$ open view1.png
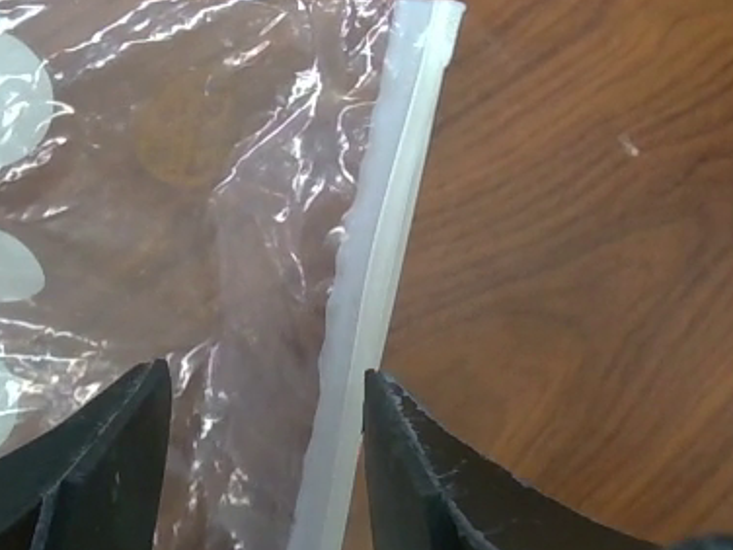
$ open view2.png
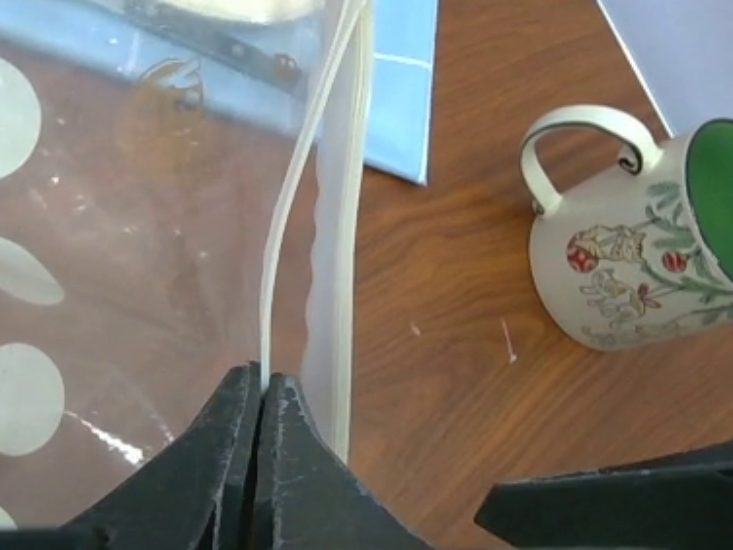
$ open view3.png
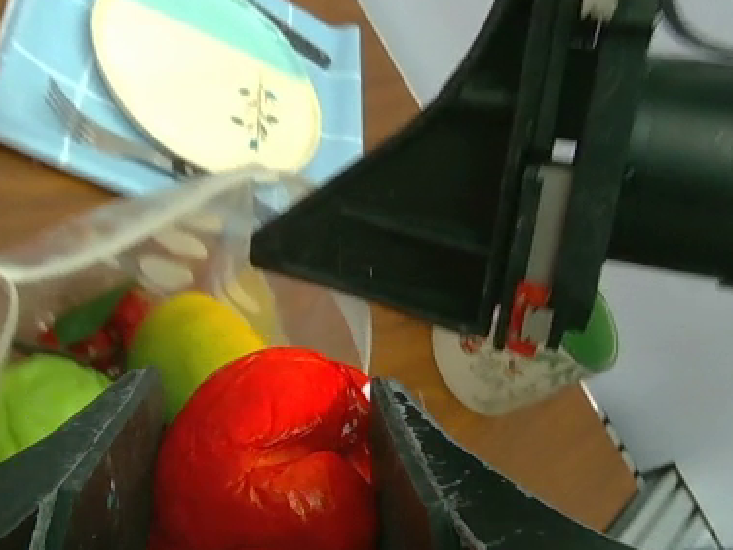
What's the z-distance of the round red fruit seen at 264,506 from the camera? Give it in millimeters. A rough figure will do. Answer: Its depth is about 118 millimeters.
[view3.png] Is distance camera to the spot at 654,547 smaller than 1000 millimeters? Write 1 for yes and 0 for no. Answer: 1
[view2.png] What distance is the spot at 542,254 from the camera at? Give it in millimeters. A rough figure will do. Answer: It's 449 millimeters away.
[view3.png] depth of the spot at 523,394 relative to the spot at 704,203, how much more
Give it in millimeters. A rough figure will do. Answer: Looks like 431 millimeters.
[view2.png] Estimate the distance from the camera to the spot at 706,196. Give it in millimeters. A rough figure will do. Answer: The spot at 706,196 sits about 435 millimeters away.
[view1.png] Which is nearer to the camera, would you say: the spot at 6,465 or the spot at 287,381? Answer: The spot at 6,465 is closest.
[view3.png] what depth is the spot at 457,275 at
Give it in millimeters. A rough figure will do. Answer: 220 millimeters.
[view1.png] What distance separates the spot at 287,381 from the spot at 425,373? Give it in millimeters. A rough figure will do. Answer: Looks like 38 millimeters.
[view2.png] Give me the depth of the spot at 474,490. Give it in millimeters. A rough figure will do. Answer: Depth: 395 millimeters.
